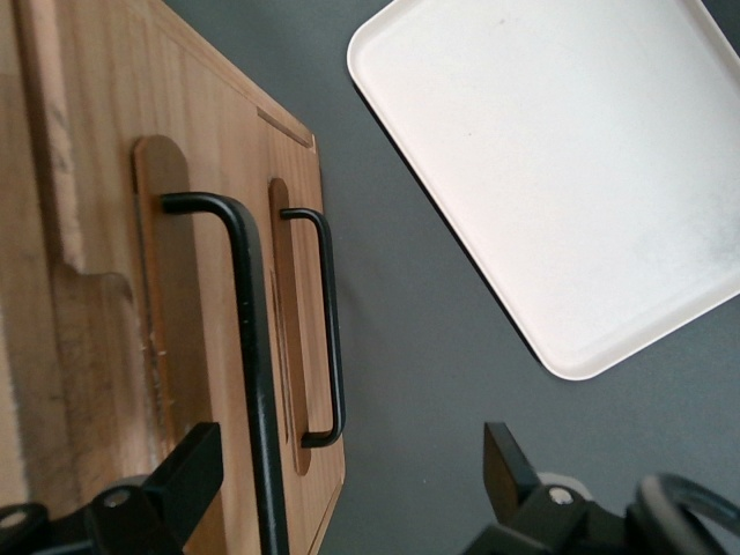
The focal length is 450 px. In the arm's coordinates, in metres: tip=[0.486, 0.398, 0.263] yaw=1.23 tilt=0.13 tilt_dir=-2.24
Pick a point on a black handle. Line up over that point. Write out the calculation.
Black handle: pixel (312, 439)
Going straight down, the gripper lands at: (403, 308)
Error right in the image ~ -0.056 m
Error up in the image ~ -0.073 m
Image right, in the arm's axes = (cos(yaw), sin(yaw)) = (cos(1.23), sin(1.23)) = (0.334, 0.942)
Image up, in the arm's axes = (-sin(yaw), cos(yaw)) = (-0.942, 0.334)
Move = error right * image right + error up * image up = -0.056 * (0.334, 0.942) + (-0.073) * (-0.942, 0.334) = (0.050, -0.077) m
Target = tip + move = (0.486, 0.398) + (0.050, -0.077) = (0.536, 0.321) m
Distance to move = sqrt(0.050**2 + (-0.077)**2) = 0.092 m
Lined up to begin with (within 0.02 m)? 0.092 >= 0.02, so no
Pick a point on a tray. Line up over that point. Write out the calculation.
Tray: pixel (567, 127)
Going straight down, the gripper lands at: (403, 308)
Error right in the image ~ 0.146 m
Error up in the image ~ 0.162 m
Image right, in the arm's axes = (cos(yaw), sin(yaw)) = (cos(1.23), sin(1.23)) = (0.334, 0.942)
Image up, in the arm's axes = (-sin(yaw), cos(yaw)) = (-0.942, 0.334)
Move = error right * image right + error up * image up = 0.146 * (0.334, 0.942) + 0.162 * (-0.942, 0.334) = (-0.104, 0.192) m
Target = tip + move = (0.486, 0.398) + (-0.104, 0.192) = (0.382, 0.590) m
Distance to move = sqrt((-0.104)**2 + 0.192**2) = 0.218 m
Lined up to begin with (within 0.02 m)? 0.218 >= 0.02, so no
